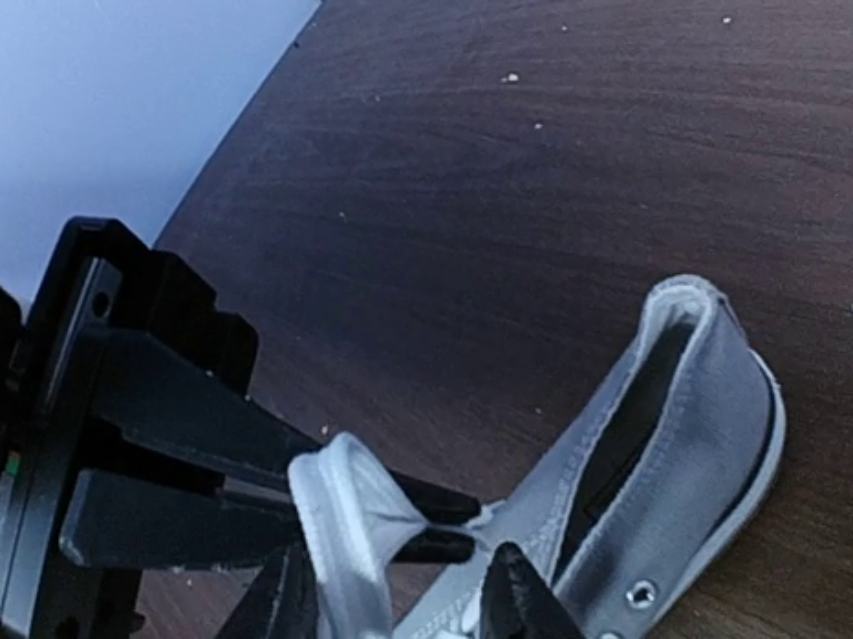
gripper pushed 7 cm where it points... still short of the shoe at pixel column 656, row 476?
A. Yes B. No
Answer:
B
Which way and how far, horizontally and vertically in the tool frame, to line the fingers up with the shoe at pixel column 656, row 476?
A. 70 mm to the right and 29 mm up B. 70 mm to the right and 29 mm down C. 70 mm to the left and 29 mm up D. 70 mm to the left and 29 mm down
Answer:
B
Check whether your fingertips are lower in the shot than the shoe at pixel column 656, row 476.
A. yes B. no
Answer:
A
